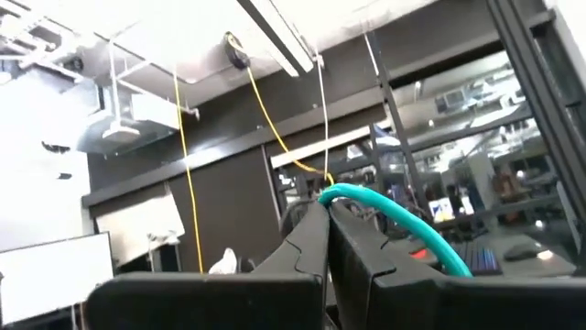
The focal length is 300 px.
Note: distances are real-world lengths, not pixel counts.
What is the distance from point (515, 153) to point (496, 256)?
287.9 centimetres

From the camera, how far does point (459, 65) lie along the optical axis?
348.1 centimetres

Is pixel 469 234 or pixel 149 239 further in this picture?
pixel 149 239

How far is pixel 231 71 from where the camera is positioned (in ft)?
11.865

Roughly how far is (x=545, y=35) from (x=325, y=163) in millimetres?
2655

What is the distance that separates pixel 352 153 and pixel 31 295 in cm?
388.2

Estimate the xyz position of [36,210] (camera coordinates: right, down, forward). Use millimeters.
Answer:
(-3199, 519, 3612)

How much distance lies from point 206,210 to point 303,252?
13.001 ft

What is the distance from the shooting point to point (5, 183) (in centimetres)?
339.2

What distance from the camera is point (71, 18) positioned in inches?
93.41

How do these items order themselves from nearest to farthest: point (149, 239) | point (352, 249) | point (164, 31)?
point (352, 249) < point (164, 31) < point (149, 239)

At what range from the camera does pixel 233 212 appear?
12.273 feet

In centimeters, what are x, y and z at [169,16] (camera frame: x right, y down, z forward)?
(-114.0, -136.9, 266.1)

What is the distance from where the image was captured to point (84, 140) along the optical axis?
347.4 cm

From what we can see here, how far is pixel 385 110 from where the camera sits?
137.44 inches

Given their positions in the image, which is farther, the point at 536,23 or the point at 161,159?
the point at 161,159

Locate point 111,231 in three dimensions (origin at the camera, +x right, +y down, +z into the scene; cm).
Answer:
(-261.7, 89.7, 416.9)

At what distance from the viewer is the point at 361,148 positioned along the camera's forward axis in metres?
3.515

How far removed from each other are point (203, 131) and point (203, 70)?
0.837 meters

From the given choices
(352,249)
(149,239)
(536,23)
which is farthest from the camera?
(149,239)

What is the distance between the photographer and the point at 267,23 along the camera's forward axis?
182.2cm

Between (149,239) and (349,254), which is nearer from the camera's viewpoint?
(349,254)

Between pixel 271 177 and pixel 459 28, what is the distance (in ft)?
9.103
